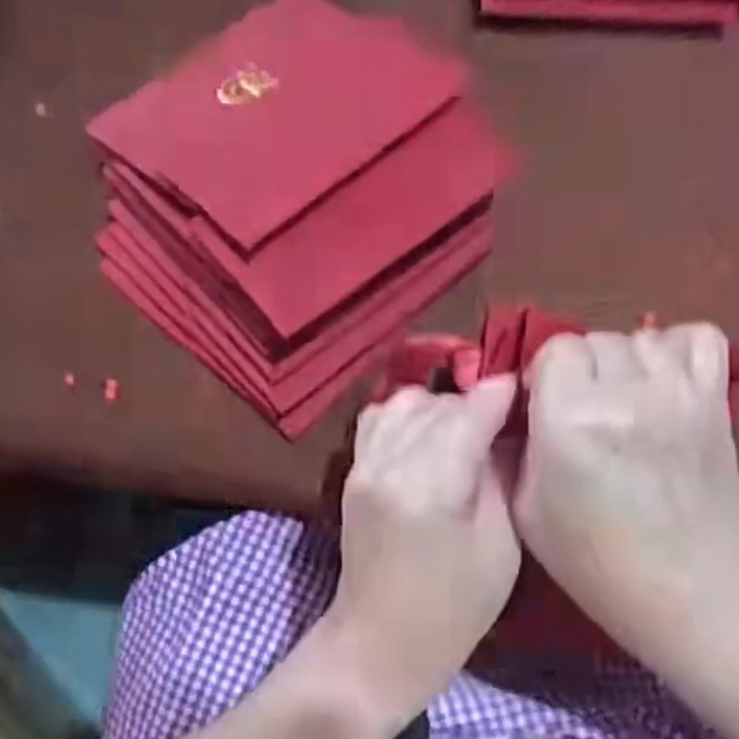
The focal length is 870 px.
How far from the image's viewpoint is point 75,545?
86.3 centimetres

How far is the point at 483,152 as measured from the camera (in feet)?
1.37

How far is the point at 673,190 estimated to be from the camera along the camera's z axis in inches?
24.00

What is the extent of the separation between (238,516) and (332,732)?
0.15 metres

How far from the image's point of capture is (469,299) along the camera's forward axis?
0.68 m

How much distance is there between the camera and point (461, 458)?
0.32 m

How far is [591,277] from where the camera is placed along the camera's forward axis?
2.141 feet

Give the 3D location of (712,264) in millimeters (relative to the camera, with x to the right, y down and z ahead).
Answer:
(234, -71, 604)

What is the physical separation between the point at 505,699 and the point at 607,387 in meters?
0.17

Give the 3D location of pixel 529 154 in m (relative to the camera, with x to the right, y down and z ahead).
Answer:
(0.115, -0.154, 0.644)

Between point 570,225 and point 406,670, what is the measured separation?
0.42 m

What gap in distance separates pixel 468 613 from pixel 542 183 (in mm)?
420

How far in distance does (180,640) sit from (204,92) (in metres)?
0.27

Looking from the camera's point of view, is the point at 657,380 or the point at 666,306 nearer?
the point at 657,380

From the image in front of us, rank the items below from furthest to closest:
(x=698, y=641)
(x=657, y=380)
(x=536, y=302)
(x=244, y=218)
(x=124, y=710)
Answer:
(x=536, y=302) → (x=124, y=710) → (x=244, y=218) → (x=657, y=380) → (x=698, y=641)

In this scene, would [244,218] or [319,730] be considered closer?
[319,730]

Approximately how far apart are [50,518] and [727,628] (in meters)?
0.72

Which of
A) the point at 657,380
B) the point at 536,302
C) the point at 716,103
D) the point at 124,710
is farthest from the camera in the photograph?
the point at 536,302

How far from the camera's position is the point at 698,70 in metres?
0.58

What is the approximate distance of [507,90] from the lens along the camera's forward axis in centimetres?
63.2

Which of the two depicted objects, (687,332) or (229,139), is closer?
(687,332)

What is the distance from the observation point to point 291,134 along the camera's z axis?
411 mm

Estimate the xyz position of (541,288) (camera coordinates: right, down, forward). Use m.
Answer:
(0.130, -0.061, 0.667)
